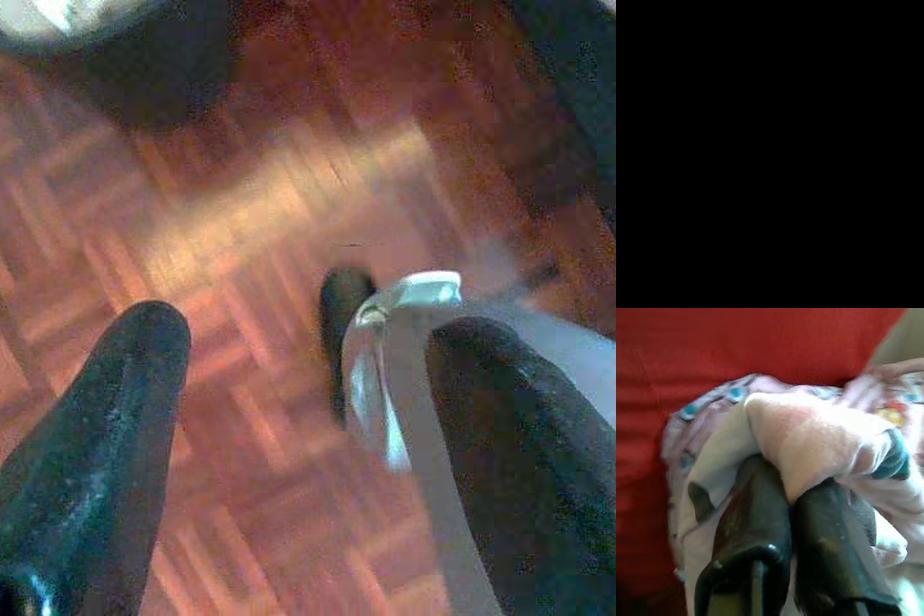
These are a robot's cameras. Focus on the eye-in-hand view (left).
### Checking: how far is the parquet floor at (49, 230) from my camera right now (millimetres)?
637 mm

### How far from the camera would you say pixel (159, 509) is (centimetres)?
7.8 cm

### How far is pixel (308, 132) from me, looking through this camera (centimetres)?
63.2 cm

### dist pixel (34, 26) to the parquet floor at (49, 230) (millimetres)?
254 mm

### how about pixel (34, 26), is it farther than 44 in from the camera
No

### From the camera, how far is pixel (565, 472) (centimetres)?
6.3 cm

